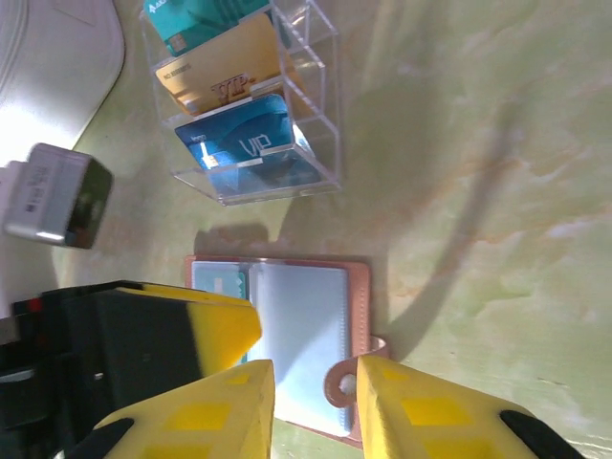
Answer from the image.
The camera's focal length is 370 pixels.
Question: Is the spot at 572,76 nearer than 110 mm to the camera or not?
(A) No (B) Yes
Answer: (A)

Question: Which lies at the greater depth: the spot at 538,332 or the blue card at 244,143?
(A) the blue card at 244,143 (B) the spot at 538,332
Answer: (A)

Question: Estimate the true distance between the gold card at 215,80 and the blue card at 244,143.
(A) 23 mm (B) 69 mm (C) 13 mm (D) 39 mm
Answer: (D)

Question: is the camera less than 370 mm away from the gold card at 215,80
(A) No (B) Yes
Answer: (B)

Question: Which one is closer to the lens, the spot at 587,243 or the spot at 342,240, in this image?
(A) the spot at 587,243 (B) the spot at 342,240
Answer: (A)

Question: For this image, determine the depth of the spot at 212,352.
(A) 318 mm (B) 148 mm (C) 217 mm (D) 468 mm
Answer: (B)

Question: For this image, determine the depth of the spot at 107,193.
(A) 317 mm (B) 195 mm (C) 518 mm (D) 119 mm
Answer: (B)

